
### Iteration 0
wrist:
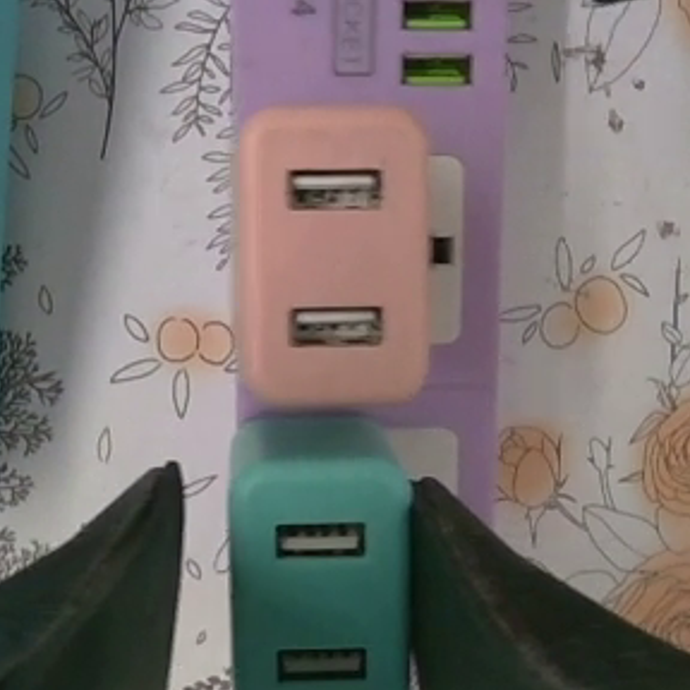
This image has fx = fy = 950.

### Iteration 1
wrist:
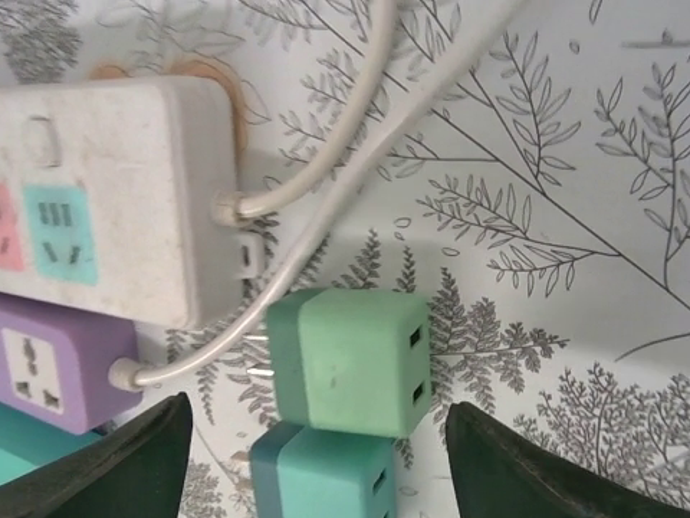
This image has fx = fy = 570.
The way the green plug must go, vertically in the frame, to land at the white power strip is up.
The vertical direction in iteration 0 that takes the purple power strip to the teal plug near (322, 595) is down.
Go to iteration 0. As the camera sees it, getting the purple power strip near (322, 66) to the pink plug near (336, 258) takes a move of 0.1 centimeters right, 3.9 centimeters down and 3.8 centimeters back.
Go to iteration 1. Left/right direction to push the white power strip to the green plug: right.
